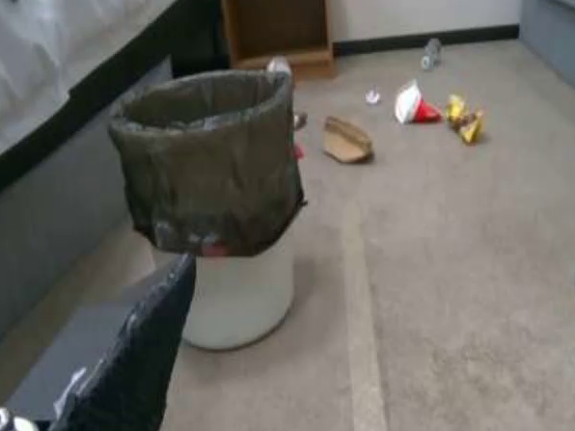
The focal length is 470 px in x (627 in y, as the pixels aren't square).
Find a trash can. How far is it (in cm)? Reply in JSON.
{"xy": [204, 140], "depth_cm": 53.9}
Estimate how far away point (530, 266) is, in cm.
76.5
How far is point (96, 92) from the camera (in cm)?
95.3
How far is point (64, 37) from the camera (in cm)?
74.9
